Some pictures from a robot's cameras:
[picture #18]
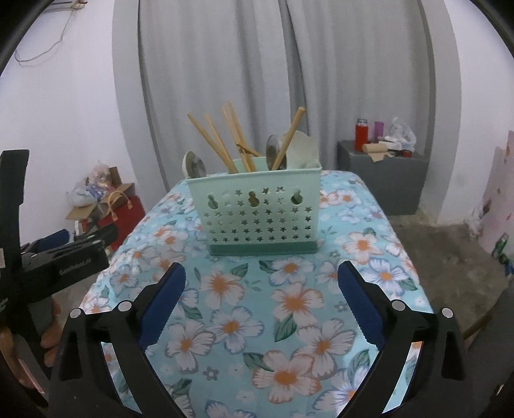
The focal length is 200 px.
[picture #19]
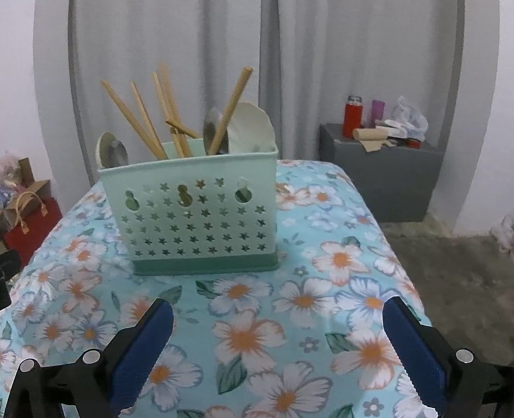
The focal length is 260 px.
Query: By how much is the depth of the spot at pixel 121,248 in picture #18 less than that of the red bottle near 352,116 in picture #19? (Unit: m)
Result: 0.662
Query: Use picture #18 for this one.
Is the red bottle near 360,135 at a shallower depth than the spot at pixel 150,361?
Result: nope
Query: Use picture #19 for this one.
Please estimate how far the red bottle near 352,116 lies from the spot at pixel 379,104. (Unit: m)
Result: 0.220
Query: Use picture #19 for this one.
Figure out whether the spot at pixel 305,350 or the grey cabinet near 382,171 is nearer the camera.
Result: spot at pixel 305,350
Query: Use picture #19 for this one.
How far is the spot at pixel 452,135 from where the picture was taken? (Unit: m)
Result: 1.016
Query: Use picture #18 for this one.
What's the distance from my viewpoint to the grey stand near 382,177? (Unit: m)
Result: 0.939
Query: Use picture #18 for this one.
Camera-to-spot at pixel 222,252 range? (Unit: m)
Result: 0.306
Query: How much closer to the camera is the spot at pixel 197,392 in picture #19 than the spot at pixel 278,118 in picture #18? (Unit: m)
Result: 0.868
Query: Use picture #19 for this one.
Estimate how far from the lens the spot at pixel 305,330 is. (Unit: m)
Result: 0.223
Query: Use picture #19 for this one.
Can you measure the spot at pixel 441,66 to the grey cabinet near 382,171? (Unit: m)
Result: 0.734
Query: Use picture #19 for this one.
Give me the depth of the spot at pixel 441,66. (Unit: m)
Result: 0.965
